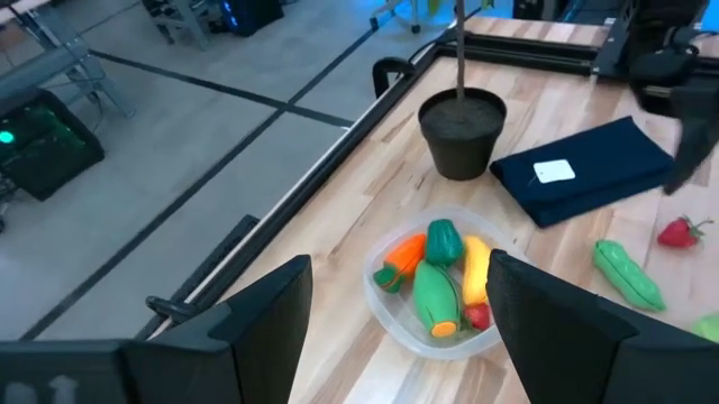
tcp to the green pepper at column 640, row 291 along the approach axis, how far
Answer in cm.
Estimated 23.2 cm.
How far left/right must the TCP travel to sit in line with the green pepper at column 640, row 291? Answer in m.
Looks like 0.283 m to the right.
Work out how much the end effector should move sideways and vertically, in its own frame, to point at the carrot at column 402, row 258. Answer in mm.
It's 37 mm to the right and 156 mm down in the gripper's frame.
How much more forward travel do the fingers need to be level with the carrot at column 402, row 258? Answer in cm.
Roughly 29.8 cm ahead of the tips.
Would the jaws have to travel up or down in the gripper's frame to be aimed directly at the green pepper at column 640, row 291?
You'd move down.
